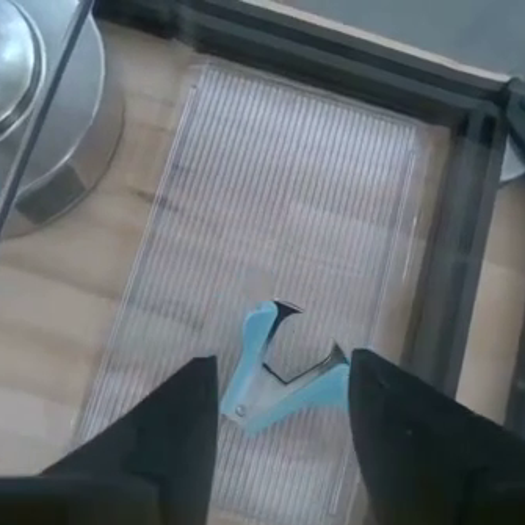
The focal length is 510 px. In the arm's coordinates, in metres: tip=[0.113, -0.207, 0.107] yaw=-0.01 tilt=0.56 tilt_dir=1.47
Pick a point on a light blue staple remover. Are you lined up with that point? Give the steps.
Light blue staple remover: pixel (278, 381)
Spot straight below the gripper: (248, 379)
Offset right in the image ≈ 0.013 m
Offset up in the image ≈ -0.001 m
Image right, in the arm's axes = (cos(yaw), sin(yaw)) = (cos(-0.01), sin(-0.01)) = (1.000, -0.010)
Image up, in the arm's axes = (-sin(yaw), cos(yaw)) = (0.010, 1.000)
Move = offset right × image right + offset up × image up = 0.013 × (1.000, -0.010) + (-0.001) × (0.010, 1.000) = (0.013, -0.001) m
Goal = tip + move = (0.113, -0.207) + (0.013, -0.001) = (0.126, -0.208) m
Distance to move = √(0.013² + (-0.001)²) = 0.013 m
Lined up (within 0.02 m)? 0.013 < 0.02, so yes
